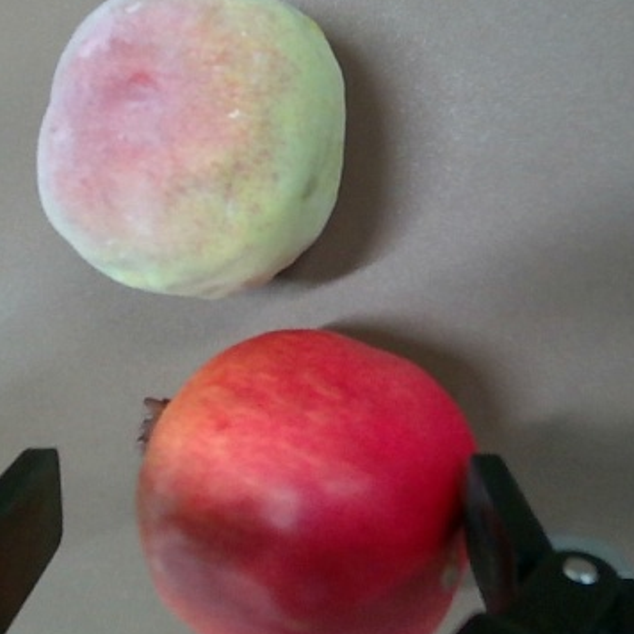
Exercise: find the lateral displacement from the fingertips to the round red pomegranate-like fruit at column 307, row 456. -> Around 0.9 cm right.
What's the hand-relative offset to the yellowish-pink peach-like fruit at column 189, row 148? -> That's 1.4 cm left, 7.6 cm up and 1.6 cm back.
